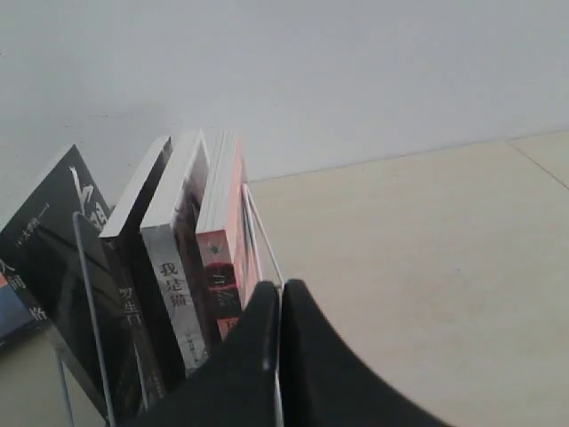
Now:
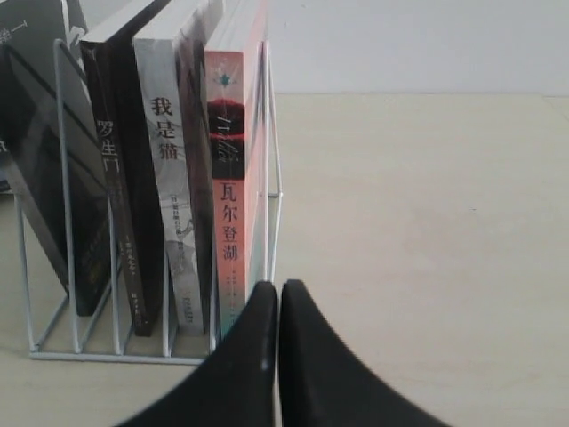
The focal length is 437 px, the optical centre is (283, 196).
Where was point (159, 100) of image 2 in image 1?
[166, 265]
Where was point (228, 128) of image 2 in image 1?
[223, 281]
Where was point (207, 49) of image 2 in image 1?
[197, 231]
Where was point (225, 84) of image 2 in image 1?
[215, 252]
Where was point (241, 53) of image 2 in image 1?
[223, 230]
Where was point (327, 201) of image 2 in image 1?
[326, 285]
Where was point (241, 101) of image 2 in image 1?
[230, 261]
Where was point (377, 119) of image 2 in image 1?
[360, 193]
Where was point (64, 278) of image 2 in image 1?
[104, 411]
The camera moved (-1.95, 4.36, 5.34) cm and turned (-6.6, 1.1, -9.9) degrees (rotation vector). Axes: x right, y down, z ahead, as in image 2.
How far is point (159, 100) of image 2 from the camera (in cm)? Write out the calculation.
Same point in image 1: (166, 265)
Lens distortion: small
Without the rotation = (166, 265) rotated by (6.6, -1.1, 9.9) degrees = (152, 193)
Shift in y = 193 - 100 = 93 px
Pixels from centre = 193 - 196 = -3 px
Depth = (focal length * move down - pixels from centre * move ahead) / shift = (437 * 4.36 - (-3) * 5.34) / 93 = (1905.32 - (-16.02)) / 93 = 1921.34 / 93 = 20.7 cm
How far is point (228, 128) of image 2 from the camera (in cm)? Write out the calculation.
Same point in image 1: (223, 281)
Lens distortion: small
Without the rotation = (223, 281) rotated by (6.6, -1.1, 9.9) degrees = (206, 218)
Shift in y = 218 - 128 = 90 px
Pixels from centre = 218 - 196 = 22 px
Depth = (focal length * move down - pixels from centre * move ahead) / shift = (437 * 4.36 - 22 * 5.34) / 90 = (1905.32 - 117.48) / 90 = 1787.84 / 90 = 19.9 cm
